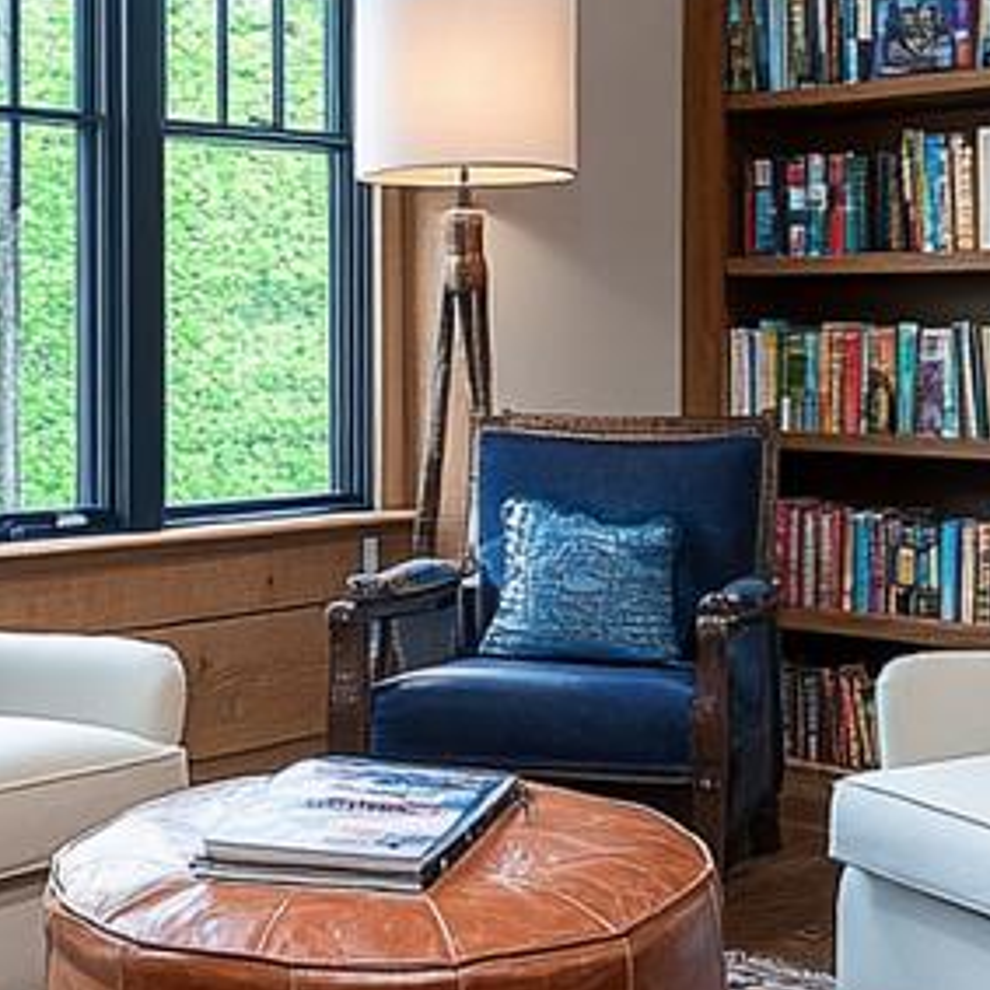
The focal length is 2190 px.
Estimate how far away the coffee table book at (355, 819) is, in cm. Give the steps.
Edges: (215, 807), (492, 828)
Real span ≈ 32.9 cm
Span in the image = √((492 − 215)² + (828 − 807)²) = 278 px
Distance from the camera = focal length × real span / span in the image = 2190 × 32.9 / 278 = 259.2 cm
